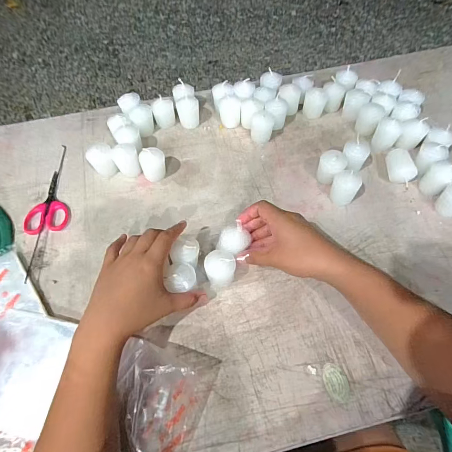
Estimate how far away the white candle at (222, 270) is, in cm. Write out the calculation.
Endpoints: (219, 249), (219, 287)
True span ≈ 4.8 cm
Span in pixels = 287 - 249 = 38 px
Focal length ≈ 310 px
Distance = focal length · true span / span in pixels = 310 · 4.8 / 38 = 39.2 cm
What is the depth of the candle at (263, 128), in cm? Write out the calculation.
Endpoints: (262, 109), (262, 143)
True span ≈ 5.7 cm
Span in pixels = 143 - 109 = 34 px
Distance = focal length · true span / span in pixels = 310 · 5.7 / 34 = 52.0 cm
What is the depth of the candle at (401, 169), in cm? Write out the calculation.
Endpoints: (400, 148), (400, 183)
True span ≈ 5.5 cm
Span in pixels = 183 - 148 = 35 px
Distance = focal length · true span / span in pixels = 310 · 5.5 / 35 = 48.7 cm
